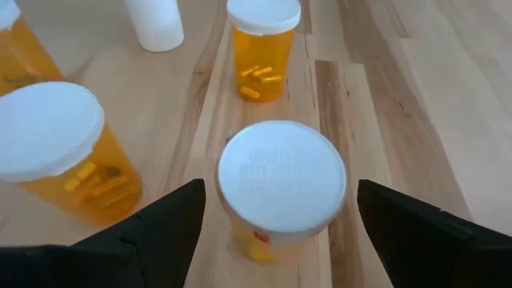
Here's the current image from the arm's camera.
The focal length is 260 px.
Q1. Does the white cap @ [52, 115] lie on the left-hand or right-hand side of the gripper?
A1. left

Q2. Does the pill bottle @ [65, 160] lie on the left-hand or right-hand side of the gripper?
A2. left

